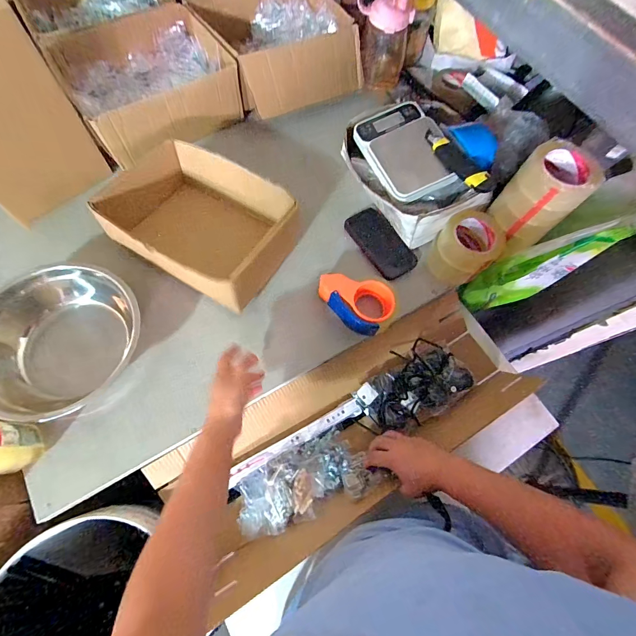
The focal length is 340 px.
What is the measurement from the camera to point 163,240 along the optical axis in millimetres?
681

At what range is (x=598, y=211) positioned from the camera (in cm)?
56.3

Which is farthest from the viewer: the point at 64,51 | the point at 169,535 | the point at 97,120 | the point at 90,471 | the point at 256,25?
the point at 256,25

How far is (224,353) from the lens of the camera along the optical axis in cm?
51.6

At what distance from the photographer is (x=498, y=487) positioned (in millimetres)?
463

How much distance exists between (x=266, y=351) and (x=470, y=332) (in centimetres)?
44.7

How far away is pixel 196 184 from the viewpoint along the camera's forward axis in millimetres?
698

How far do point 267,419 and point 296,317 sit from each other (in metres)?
0.195

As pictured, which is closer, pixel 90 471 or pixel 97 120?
pixel 90 471

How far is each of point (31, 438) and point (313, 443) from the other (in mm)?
431

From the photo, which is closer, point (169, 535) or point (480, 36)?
point (169, 535)

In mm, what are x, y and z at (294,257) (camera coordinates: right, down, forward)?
(-47, -121, 674)

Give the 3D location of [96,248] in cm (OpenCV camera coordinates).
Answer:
(-42.8, -13.5, 64.7)

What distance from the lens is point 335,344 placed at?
0.651 m

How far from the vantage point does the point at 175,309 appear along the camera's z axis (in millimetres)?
650

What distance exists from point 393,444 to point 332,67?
2.845ft

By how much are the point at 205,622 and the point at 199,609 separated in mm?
13

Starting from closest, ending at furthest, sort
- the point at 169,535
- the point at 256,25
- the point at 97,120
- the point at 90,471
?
the point at 169,535, the point at 90,471, the point at 97,120, the point at 256,25

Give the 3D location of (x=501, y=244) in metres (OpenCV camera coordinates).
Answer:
(0.332, -0.134, 0.609)

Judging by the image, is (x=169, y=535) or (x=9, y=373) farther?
(x=9, y=373)

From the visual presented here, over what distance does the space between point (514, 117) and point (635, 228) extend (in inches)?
16.97

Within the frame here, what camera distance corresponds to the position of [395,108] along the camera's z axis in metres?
0.714

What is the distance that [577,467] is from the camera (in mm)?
1226
